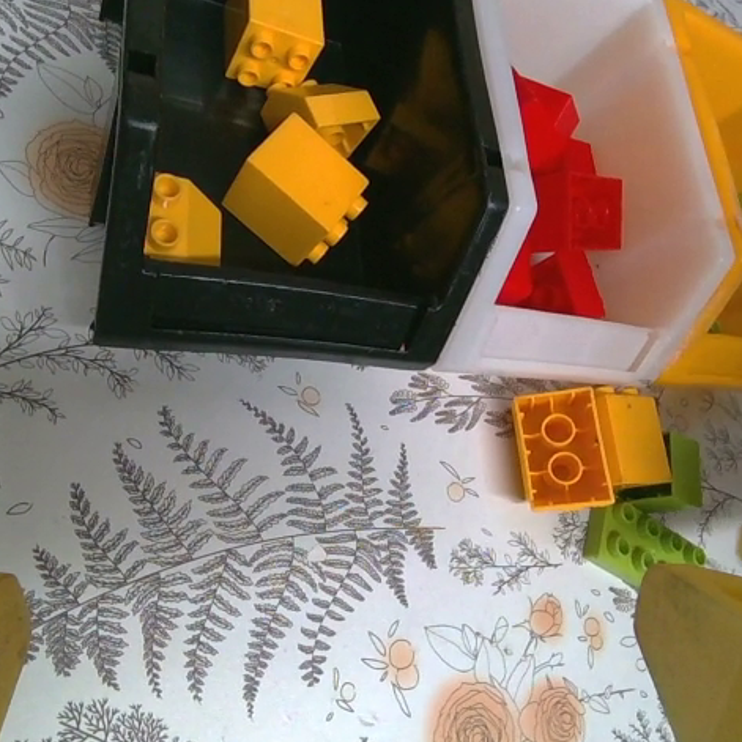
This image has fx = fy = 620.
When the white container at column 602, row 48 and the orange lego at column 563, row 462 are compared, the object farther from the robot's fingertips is the white container.
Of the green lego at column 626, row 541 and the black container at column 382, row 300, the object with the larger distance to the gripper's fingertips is the green lego.
